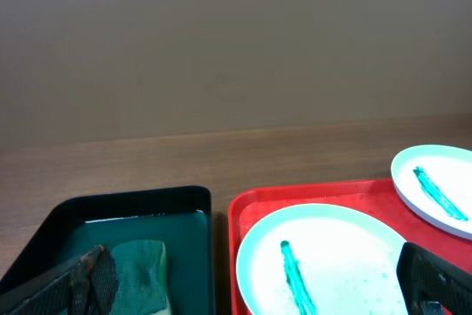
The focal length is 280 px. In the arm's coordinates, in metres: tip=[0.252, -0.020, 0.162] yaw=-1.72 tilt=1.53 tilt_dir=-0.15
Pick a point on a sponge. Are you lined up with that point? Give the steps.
Sponge: pixel (138, 268)
Going straight down, the gripper lands: below the picture
Error right in the picture ≈ -0.113 m
Error up in the picture ≈ 0.118 m
Picture right, in the arm's axes = (cos(yaw), sin(yaw)) = (cos(-1.72), sin(-1.72)) = (-0.149, -0.989)
Picture up, in the arm's axes = (-sin(yaw), cos(yaw)) = (0.989, -0.149)
Move = error right × picture right + error up × picture up = -0.113 × (-0.149, -0.989) + 0.118 × (0.989, -0.149) = (0.134, 0.094) m
Target = tip + move = (0.252, -0.020) + (0.134, 0.094) = (0.386, 0.074) m
Distance to move = √(0.134² + 0.094²) = 0.164 m
Lined up (within 0.02 m)? 0.164 ≥ 0.02, so no
